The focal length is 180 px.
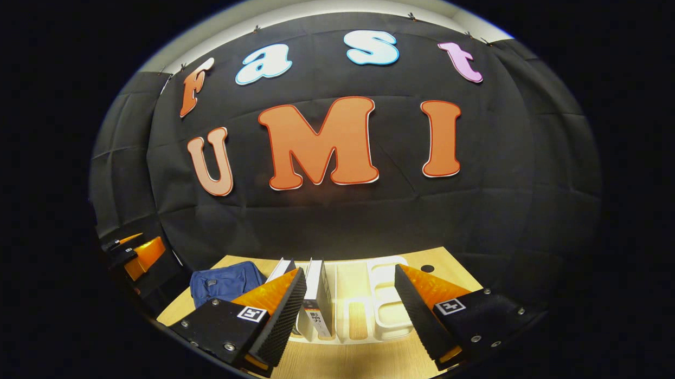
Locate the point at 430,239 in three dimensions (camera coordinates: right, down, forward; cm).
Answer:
(39.5, 23.9, 63.4)

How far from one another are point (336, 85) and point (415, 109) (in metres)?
0.269

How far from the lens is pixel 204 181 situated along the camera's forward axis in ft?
1.856

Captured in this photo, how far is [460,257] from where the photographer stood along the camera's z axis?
0.641 meters

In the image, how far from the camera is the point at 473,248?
60.8 centimetres

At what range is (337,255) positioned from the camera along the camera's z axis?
670mm

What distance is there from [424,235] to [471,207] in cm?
25.5

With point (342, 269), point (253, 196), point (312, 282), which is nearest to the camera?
point (312, 282)

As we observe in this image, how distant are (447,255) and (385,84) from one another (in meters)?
0.795

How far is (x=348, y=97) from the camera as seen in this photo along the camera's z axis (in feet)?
1.548

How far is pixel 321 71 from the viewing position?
17.62 inches

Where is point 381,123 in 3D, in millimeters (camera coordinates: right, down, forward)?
(137, -236, 495)

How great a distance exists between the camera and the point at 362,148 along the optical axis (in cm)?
51.8

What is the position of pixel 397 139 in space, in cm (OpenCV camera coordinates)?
(18.8, -18.1, 50.9)

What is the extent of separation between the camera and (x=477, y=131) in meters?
0.474

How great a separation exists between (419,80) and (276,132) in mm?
531

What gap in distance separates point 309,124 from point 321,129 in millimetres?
42

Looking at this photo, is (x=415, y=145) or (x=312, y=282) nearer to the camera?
(x=312, y=282)

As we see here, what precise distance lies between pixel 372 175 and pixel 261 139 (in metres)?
0.392

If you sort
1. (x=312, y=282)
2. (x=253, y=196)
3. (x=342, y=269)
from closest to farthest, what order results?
1. (x=312, y=282)
2. (x=342, y=269)
3. (x=253, y=196)

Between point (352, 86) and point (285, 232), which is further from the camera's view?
point (285, 232)

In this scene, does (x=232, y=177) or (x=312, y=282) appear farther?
(x=232, y=177)

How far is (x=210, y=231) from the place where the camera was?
64.9cm
